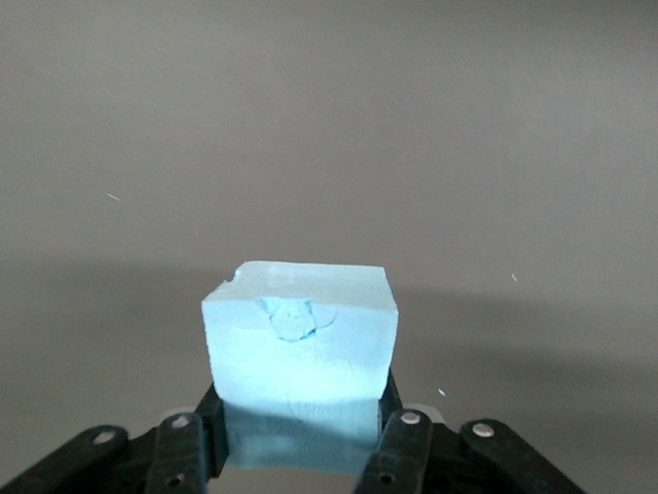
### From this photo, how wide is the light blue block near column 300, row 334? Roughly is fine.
5cm

